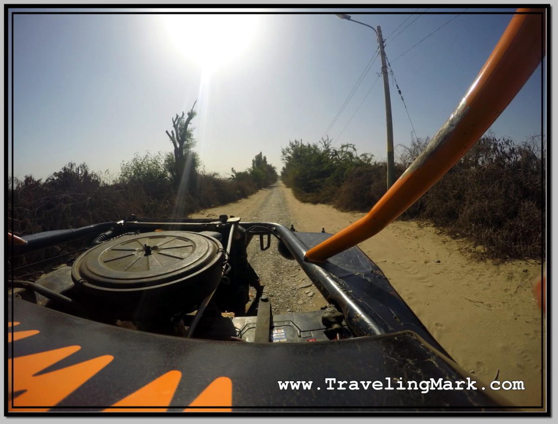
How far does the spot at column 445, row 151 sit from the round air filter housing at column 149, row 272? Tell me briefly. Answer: It's about 77.6 centimetres.
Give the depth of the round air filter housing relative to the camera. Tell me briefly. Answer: 83.2 centimetres.
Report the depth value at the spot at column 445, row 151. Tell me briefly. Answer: Roughly 65.9 centimetres.
